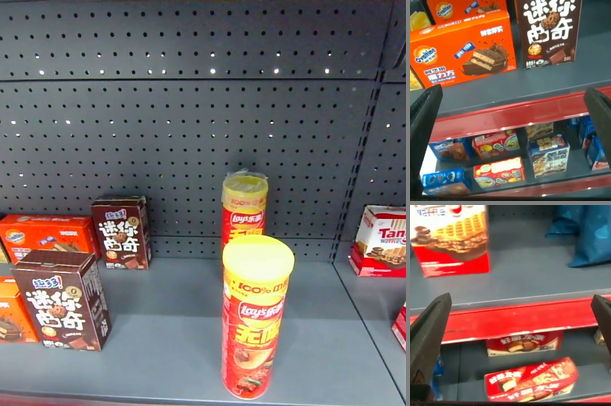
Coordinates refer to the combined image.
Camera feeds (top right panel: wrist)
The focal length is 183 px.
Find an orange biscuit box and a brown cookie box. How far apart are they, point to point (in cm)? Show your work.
Orange biscuit box: pixel (459, 53), depth ≈ 29.5 cm
Brown cookie box: pixel (549, 31), depth ≈ 27.9 cm
Difference in the image plane ≈ 14.4 cm
Depth difference = 29.5 - 27.9 = 1.6 cm
Total distance = sqrt(difference in the image plane^2 + depth difference^2) = sqrt(14.4^2 + 1.6^2) = 14.5 cm
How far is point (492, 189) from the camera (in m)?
0.599
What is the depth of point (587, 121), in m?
0.565
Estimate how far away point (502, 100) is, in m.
0.289
